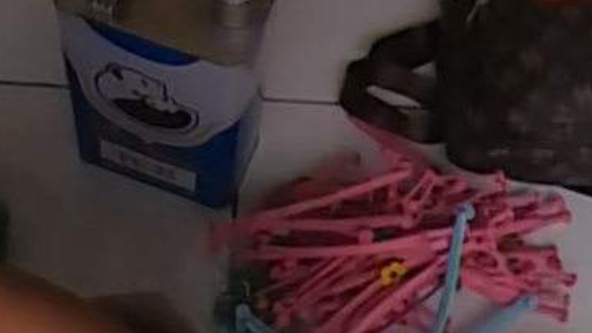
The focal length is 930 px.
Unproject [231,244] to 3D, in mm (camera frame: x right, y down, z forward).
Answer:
(-58, 69, 830)

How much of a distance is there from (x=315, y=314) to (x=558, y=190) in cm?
27.6

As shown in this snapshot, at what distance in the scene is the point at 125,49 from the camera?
0.732m

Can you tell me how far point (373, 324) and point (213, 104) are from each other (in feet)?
0.802

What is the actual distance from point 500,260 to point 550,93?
156mm

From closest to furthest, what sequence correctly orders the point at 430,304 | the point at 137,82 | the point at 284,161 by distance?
the point at 137,82 → the point at 430,304 → the point at 284,161

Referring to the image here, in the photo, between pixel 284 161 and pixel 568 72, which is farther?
pixel 284 161

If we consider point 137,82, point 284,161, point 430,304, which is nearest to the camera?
point 137,82

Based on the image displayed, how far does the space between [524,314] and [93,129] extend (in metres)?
0.435

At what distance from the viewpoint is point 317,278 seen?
2.712 feet

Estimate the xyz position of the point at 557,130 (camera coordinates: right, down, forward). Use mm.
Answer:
(232, -32, 855)

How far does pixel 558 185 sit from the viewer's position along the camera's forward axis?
3.055 feet

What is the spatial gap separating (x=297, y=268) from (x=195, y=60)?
22.1 centimetres

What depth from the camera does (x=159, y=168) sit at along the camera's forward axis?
867 millimetres

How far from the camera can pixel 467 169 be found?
2.963 ft

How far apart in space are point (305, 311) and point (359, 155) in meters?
0.184

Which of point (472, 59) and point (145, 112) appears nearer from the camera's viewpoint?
point (145, 112)

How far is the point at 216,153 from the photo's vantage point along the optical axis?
2.695 feet

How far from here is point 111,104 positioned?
808mm

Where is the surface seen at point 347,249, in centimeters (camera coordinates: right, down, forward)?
(4.4, 7.1, 81.3)

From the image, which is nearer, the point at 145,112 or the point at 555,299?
the point at 145,112

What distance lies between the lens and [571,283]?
87.7 centimetres

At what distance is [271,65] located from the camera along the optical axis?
0.972 meters
